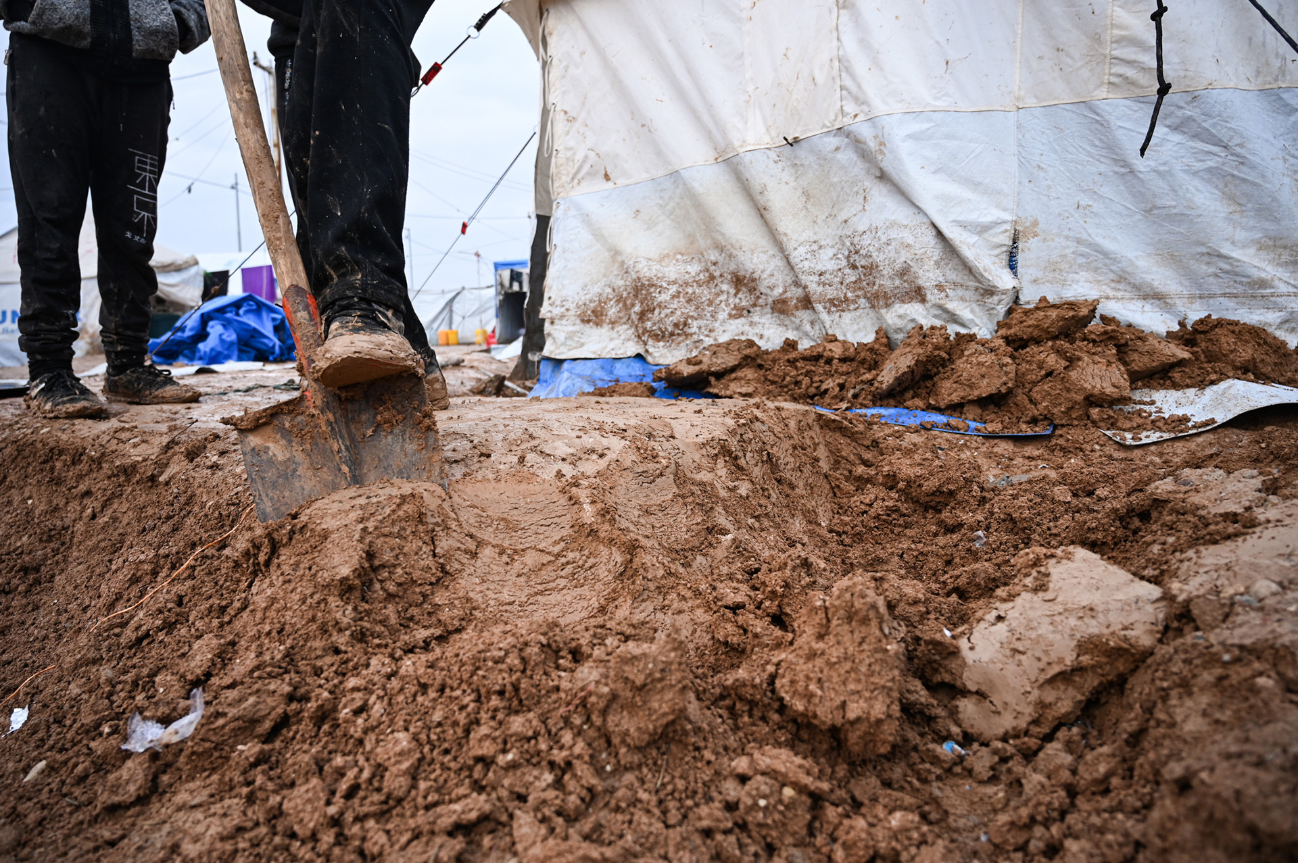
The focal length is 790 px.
> Find the distance between the metal shovel blade at (338,442) and the muddy work boot at (362,351). Use meters. Just the number.
0.15
> between the blue plastic debris at (933,421) and the surface at (678,101) which is further from camera
surface at (678,101)
> Is the black trousers at (55,192) at less than 0.83m from the camera? True or false?
false
> camera to the metal shovel blade distance pls
Use meters. Just the number.
1.02
> Quick one: the clump of clay at (845,667) or the muddy work boot at (362,351), which is farther out from the camera?
muddy work boot
> Can you estimate how far the clump of clay at (845,667) is from the blue plastic debris at (933,421), in meters? Just the number.
0.84
> How far is the surface at (1029,96) from where the picture was taken, in meters? Just the number.
1.71
